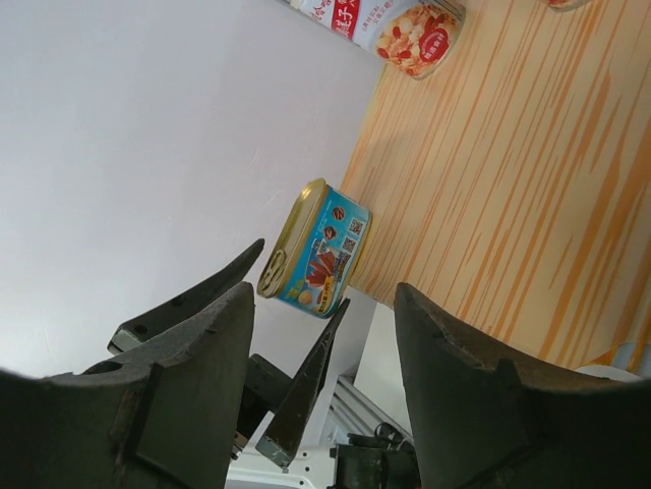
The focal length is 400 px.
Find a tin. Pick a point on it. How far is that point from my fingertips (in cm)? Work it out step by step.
Where the fingertips would meet: at (323, 289), depth ~ 14.9 cm
Tin: at (308, 269), depth ~ 29.8 cm
Ahead = object depth - fingertip depth = 29.8 - 14.9 = 14.9 cm
Right of the fingertips ~ -1.3 cm
Down from the fingertips ~ 0.2 cm
Total distance = sqrt(ahead**2 + right**2 + down**2) = sqrt(14.9**2 + (-1.3)**2 + 0.2**2) = 15.0 cm
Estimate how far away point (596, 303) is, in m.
0.134
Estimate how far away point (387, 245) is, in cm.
27.8
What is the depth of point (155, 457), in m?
0.064
